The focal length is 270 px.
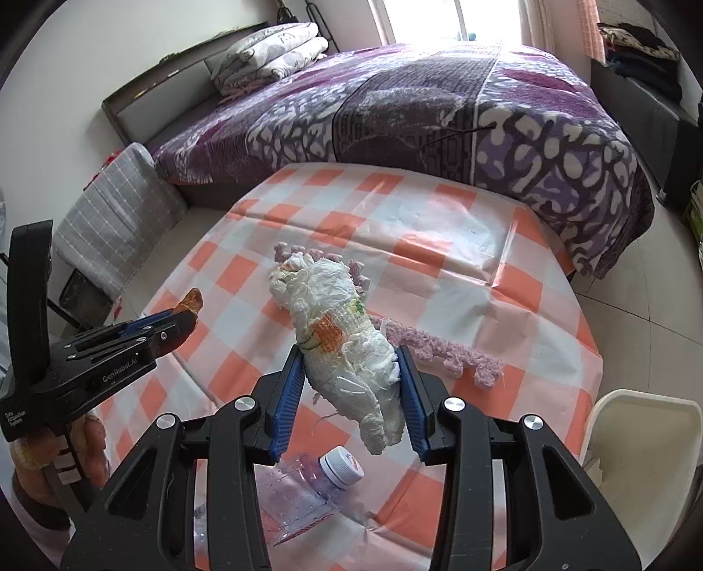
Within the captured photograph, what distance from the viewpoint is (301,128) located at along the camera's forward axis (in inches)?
19.17

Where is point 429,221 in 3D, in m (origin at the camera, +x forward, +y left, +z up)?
(0.308, -0.092, 0.078)

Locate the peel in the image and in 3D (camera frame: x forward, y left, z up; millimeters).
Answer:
(191,301), at (203, 136, -13)

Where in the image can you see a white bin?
[646, 444]

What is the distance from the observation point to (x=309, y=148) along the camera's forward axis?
1.644ft

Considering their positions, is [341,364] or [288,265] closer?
[341,364]

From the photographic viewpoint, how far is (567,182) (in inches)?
10.44

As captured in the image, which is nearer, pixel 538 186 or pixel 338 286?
pixel 338 286

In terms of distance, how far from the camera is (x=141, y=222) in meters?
1.02

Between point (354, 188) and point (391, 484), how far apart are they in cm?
37.3

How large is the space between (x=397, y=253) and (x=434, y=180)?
157 millimetres

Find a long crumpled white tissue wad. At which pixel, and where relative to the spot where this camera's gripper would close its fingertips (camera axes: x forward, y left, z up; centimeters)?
(338, 325), offset (-2.1, 0.6, 2.1)

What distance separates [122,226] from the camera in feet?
3.06

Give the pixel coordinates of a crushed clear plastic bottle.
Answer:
[308,488]

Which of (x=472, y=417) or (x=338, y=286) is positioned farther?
(x=338, y=286)

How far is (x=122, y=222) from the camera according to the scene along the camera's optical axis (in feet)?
3.05

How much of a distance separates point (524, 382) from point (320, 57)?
2.16m

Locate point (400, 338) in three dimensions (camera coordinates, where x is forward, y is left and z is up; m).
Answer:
(0.227, -0.042, -0.045)

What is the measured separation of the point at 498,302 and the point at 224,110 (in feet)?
5.08

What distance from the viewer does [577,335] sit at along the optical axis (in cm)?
19.9

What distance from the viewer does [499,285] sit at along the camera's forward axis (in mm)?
237
